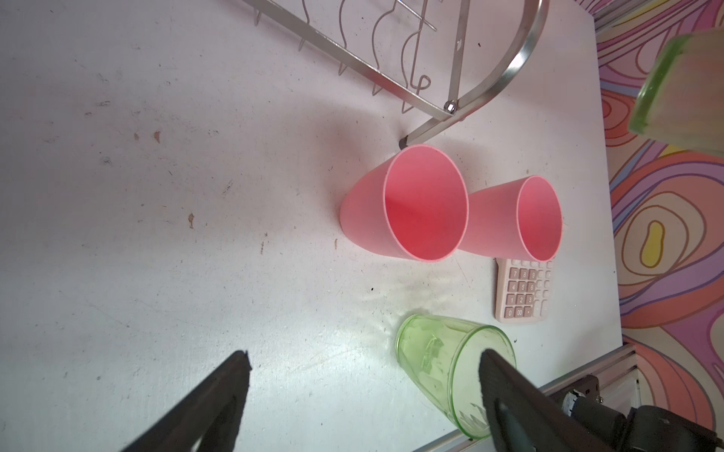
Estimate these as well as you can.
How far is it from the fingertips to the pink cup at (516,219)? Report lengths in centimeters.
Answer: The pink cup at (516,219) is located 19.9 centimeters from the end effector's fingertips.
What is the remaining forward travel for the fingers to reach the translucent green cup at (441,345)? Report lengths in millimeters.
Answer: Measured along the approach axis, the fingertips are short of the translucent green cup at (441,345) by 89 millimeters.
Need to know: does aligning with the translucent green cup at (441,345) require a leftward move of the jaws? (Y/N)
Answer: N
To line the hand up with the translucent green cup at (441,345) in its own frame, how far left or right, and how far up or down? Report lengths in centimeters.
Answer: Aligning the claw with the translucent green cup at (441,345) in the gripper's frame takes 6.9 centimeters to the right and 10.0 centimeters down.
